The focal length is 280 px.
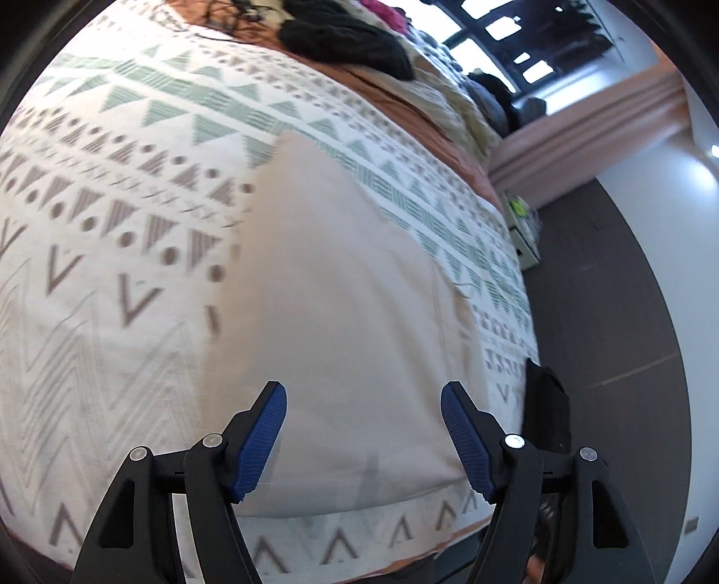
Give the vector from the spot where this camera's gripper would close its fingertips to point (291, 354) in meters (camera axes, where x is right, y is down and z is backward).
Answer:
(-0.052, -0.003, -0.072)

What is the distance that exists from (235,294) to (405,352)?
176mm

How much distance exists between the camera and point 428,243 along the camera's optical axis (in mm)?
501

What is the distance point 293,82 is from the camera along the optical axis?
0.422 m

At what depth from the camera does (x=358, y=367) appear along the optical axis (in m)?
0.235

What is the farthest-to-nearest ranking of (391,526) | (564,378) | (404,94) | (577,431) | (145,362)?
(564,378), (577,431), (404,94), (391,526), (145,362)

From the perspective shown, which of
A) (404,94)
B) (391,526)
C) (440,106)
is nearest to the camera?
(391,526)

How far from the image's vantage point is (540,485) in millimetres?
51

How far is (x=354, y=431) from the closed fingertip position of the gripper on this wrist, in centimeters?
10.2

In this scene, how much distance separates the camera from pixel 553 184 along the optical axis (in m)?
1.425

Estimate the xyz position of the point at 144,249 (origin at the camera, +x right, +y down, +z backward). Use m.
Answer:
(-0.182, -0.052, -0.175)

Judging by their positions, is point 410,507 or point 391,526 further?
point 410,507

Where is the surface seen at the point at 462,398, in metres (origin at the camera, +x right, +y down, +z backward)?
(0.039, 0.034, -0.099)

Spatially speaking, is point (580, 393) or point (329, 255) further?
point (580, 393)

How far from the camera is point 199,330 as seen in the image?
0.192 m

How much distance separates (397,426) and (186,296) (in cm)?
22.0

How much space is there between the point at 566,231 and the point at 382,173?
5.683 feet

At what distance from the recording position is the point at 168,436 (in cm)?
14.6

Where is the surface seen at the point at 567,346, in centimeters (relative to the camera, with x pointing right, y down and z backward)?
(123.8, 20.3, -130.8)

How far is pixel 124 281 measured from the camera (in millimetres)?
157

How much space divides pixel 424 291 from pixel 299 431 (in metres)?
0.241

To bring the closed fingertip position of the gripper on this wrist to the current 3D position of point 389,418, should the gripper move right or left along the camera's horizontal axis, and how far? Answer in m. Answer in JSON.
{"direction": "right", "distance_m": 0.026}

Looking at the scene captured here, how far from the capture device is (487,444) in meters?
0.073

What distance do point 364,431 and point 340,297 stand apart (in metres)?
0.119

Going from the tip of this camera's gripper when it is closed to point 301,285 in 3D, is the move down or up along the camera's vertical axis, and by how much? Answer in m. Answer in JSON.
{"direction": "up", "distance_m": 0.057}

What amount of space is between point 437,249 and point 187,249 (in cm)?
44.0

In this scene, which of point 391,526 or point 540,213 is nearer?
point 391,526
